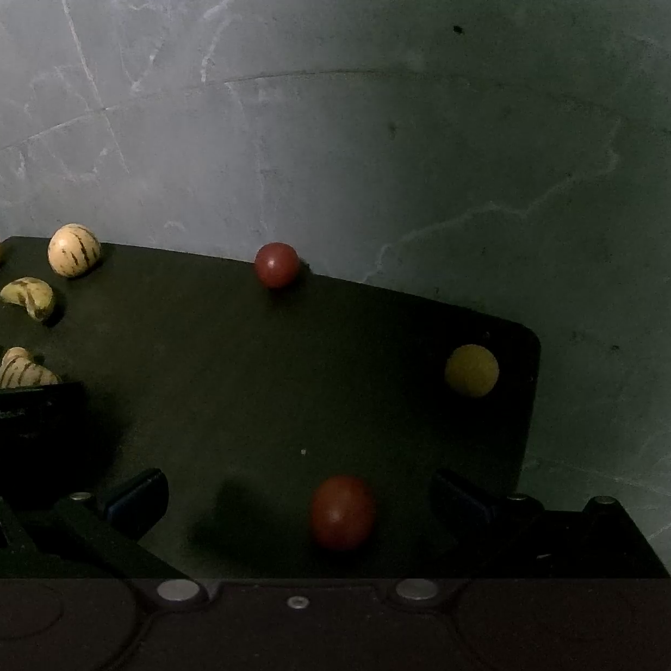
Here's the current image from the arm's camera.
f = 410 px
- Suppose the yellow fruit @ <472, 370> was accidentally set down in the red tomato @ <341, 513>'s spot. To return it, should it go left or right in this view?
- Right
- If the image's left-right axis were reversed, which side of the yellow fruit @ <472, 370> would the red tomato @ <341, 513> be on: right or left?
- Right
